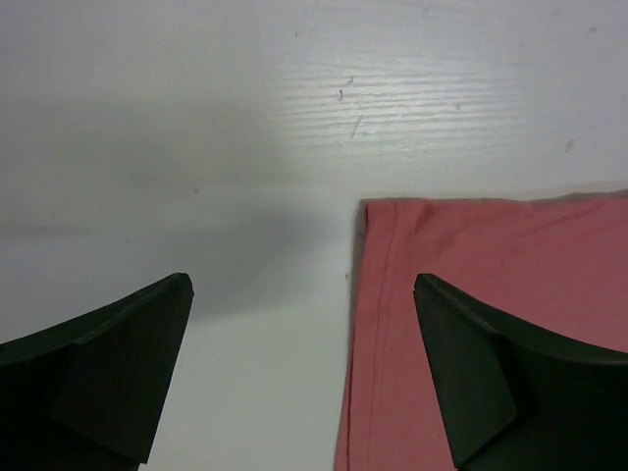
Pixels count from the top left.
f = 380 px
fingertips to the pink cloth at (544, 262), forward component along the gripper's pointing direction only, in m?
Around 0.058 meters.
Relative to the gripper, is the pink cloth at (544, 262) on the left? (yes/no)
No.
